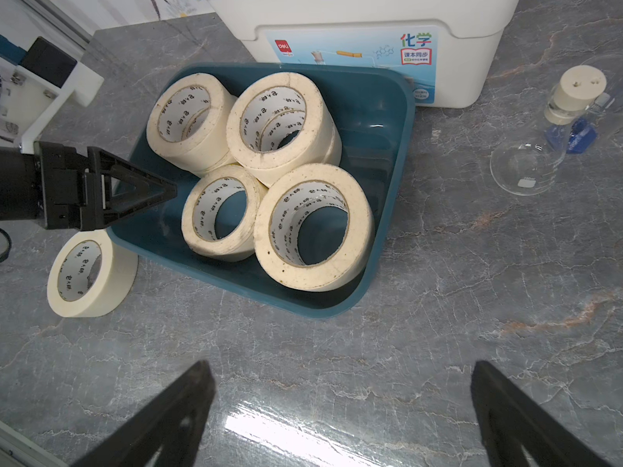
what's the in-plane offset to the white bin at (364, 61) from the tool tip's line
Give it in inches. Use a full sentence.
In the wrist camera view, aligning the jaws with the white bin at (364, 61) takes a move of 1 inch right and 4 inches up.
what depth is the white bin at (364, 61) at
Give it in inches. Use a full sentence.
Seen from the camera, the white bin at (364, 61) lies at a depth of 11 inches.
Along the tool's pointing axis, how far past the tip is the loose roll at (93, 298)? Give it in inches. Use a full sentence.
Projected onto the approach axis, the distance from the fingertips to the loose roll at (93, 298) comes to 8 inches.
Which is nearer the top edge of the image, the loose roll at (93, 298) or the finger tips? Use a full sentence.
The loose roll at (93, 298) is nearer the top of the image than the finger tips.
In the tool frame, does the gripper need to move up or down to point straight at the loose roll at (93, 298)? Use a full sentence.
For pointing at the loose roll at (93, 298), the required vertical shift in the end effector's frame is down.
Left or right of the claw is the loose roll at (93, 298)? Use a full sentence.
Relative to the end effector, the loose roll at (93, 298) falls on the left.
